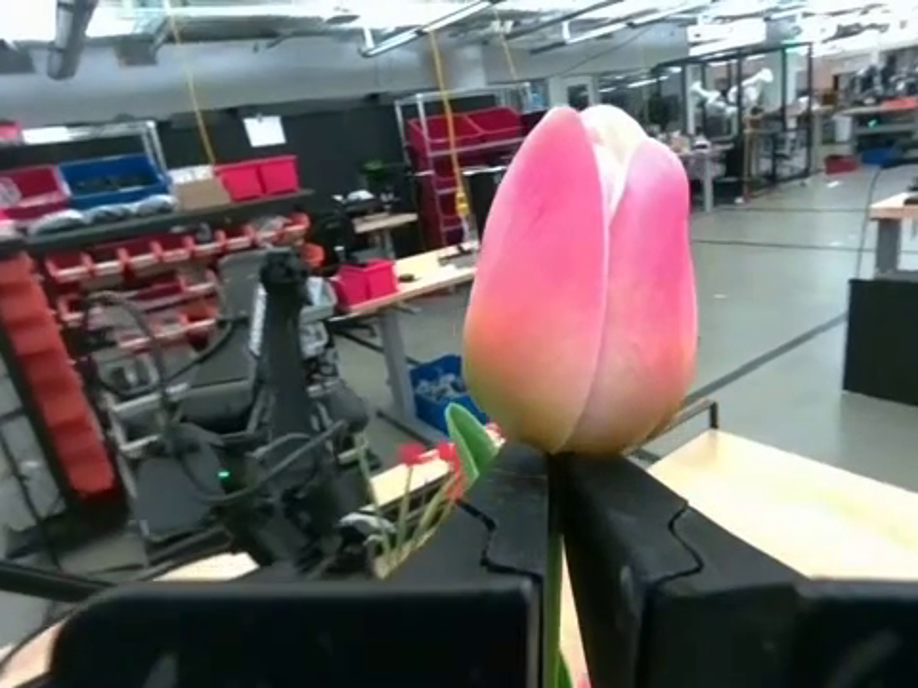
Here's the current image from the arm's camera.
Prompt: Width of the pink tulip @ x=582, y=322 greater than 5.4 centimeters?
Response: nope

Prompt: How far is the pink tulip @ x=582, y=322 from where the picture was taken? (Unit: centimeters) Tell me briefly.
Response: The camera is 8.4 centimeters from the pink tulip @ x=582, y=322.

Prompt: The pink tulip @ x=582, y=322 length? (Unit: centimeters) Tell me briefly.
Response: Somewhere around 4.9 centimeters.

